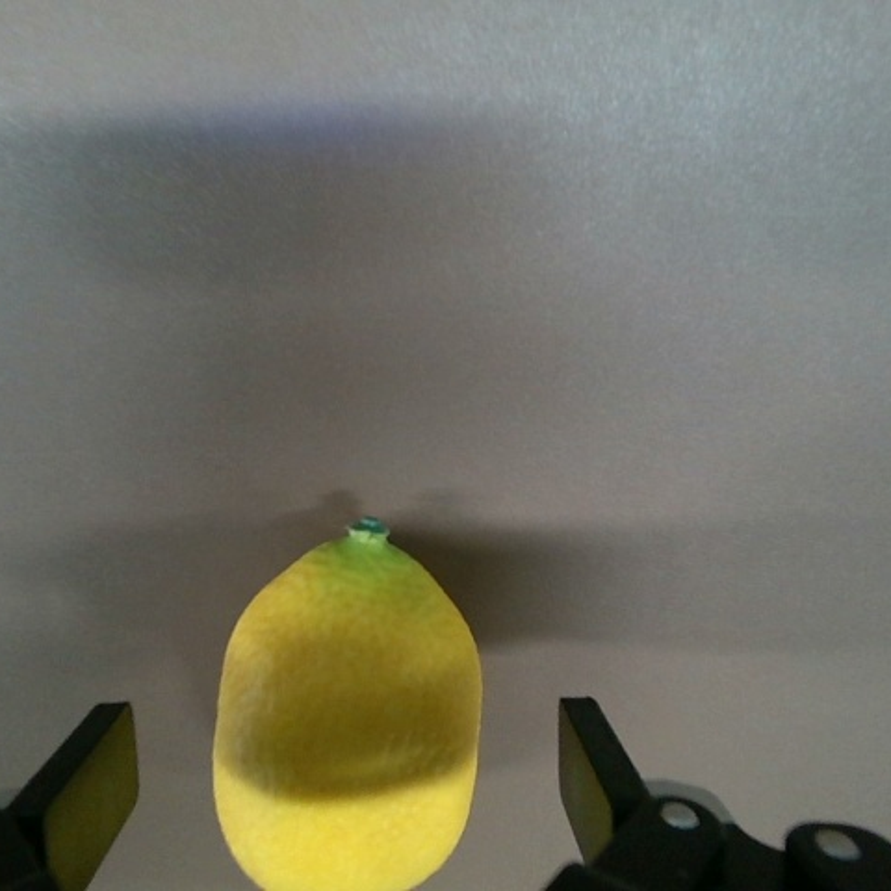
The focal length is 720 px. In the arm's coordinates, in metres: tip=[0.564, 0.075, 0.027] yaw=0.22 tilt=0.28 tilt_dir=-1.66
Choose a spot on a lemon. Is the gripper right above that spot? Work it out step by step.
Lemon: at (351, 676)
Spot straight below the gripper: (349, 709)
Gap right in the picture ≈ 0.005 m
Gap up in the picture ≈ 0.026 m
Picture right, in the arm's axes = (cos(yaw), sin(yaw)) = (cos(0.22), sin(0.22)) = (0.976, 0.218)
Picture up, in the arm's axes = (-sin(yaw), cos(yaw)) = (-0.218, 0.976)
Move = gap right × picture right + gap up × picture up = 0.005 × (0.976, 0.218) + 0.026 × (-0.218, 0.976) = (-0.001, 0.026) m
Goal = tip + move = (0.564, 0.075) + (-0.001, 0.026) = (0.563, 0.101) m
Distance to move = √((-0.001)² + 0.026²) = 0.026 m
Lined up (within 0.02 m)? 0.026 ≥ 0.02, so no
